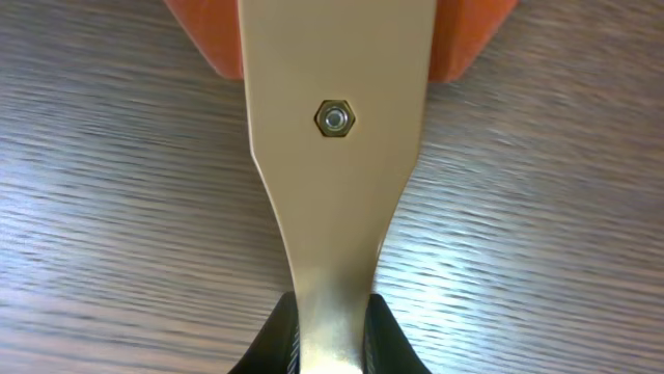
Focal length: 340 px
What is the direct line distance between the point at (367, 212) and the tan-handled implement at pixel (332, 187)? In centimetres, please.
0.9cm
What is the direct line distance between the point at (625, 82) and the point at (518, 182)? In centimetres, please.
3.1cm
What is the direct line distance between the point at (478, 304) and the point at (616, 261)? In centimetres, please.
4.0cm
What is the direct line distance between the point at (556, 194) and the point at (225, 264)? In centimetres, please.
9.4cm
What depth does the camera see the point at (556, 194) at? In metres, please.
0.088m
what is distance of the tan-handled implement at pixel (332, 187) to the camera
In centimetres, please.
6.9cm
